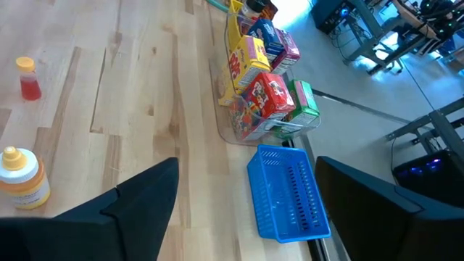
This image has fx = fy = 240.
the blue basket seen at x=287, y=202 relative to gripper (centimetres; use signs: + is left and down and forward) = (-9.4, 22.6, 26.7)
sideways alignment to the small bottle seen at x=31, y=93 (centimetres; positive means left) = 27.1
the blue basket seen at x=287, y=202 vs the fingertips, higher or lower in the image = lower
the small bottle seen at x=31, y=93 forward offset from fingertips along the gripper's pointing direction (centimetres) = 20.6
